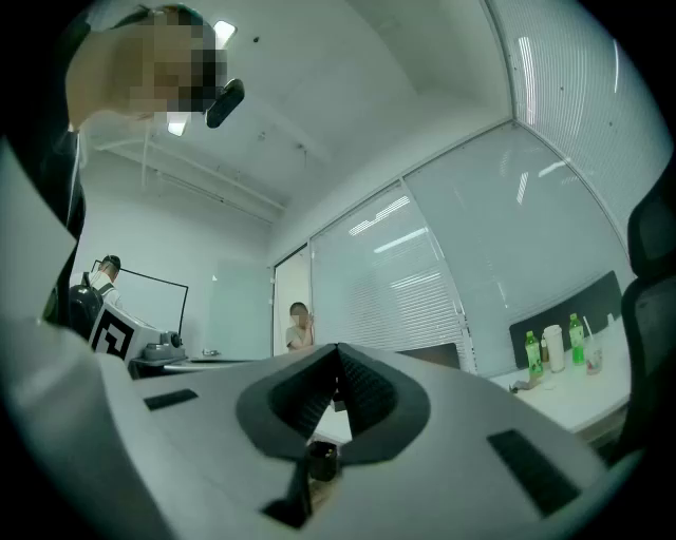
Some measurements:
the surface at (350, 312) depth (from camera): 130 centimeters
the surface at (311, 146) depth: 194 centimeters
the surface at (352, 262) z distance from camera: 144 centimeters
